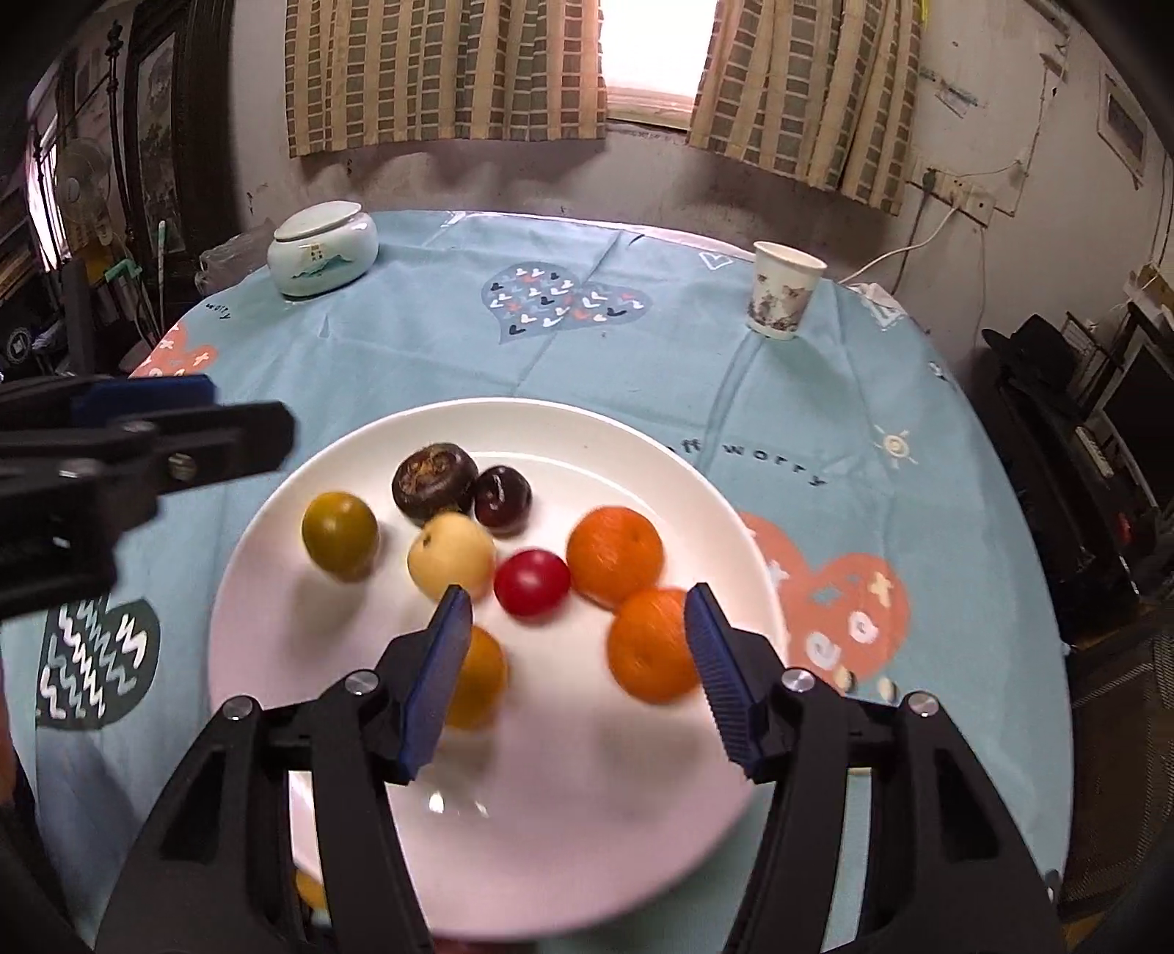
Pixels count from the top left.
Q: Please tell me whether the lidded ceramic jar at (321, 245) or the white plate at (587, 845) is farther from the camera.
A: the lidded ceramic jar
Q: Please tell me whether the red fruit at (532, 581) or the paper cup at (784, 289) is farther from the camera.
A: the paper cup
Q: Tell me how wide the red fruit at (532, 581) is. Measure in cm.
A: 3.1 centimetres
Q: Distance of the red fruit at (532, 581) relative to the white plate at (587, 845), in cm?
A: 11.2 centimetres
